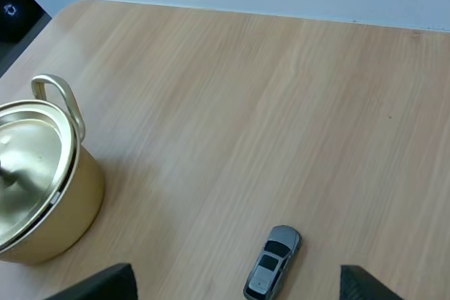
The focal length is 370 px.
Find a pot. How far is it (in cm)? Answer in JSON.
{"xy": [37, 179], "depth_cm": 32.2}
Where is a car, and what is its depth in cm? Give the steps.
Location: (270, 271)
Opposite edges: (258, 258), (287, 272)
Apparent size = sqrt((287 - 258)^2 + (272 - 258)^2) = 32 px
Real size: about 2.6 cm
Depth = focal length * real size / apparent size = 370 * 2.6 / 32 = 30.1 cm
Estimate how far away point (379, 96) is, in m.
0.366
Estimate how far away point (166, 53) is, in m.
0.475
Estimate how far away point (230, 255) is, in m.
0.324
